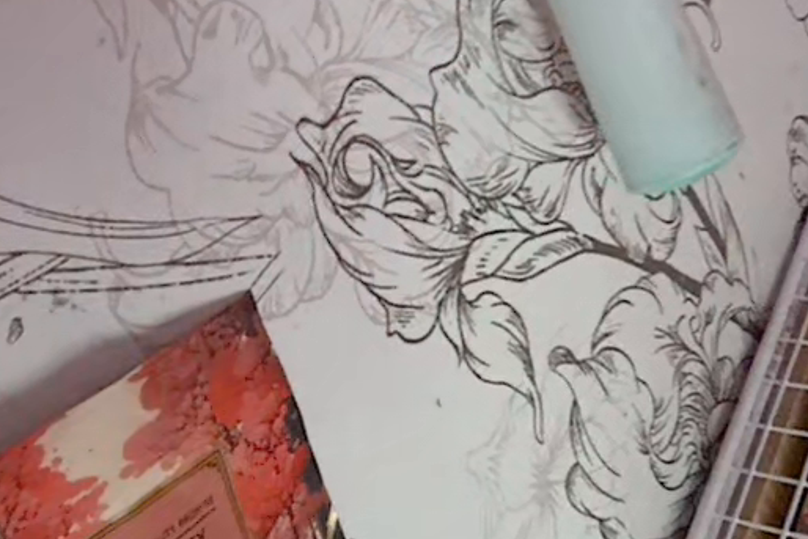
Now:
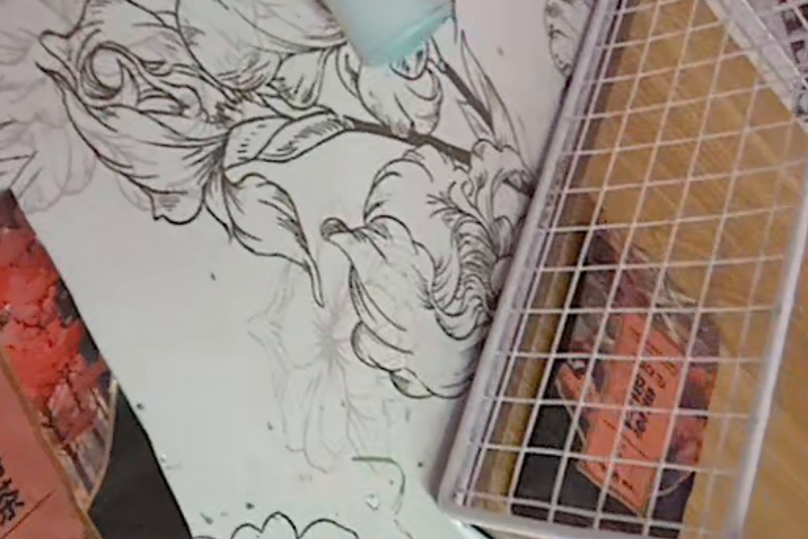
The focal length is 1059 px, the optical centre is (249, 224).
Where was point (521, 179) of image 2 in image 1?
[748, 318]
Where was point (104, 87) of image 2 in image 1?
[354, 184]
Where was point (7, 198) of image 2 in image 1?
[246, 302]
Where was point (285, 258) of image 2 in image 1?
[510, 387]
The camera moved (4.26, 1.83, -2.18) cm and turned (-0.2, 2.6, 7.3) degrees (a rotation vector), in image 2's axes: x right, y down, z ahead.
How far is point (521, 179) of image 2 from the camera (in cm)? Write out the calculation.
Same point in image 1: (748, 318)
Lens distortion: small
Corrected for the turn = (748, 318) rotated by (0.2, -2.6, -7.3) degrees = (698, 253)
Shift in x = 698 - 521 = 177 px
Pixels from centre = 698 - 249 = 449 px
Depth = (focal length * move right - pixels from centre * move ahead) / shift = (1059 * 4.26 - 449 * (-2.18)) / 177 = (4511.34 - (-978.82)) / 177 = 5490.16 / 177 = 31.0 cm
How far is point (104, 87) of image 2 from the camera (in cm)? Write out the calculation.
Same point in image 1: (354, 184)
Lens distortion: small, but non-square pixels can throw off triangulation
Depth ≈ 23.6 cm
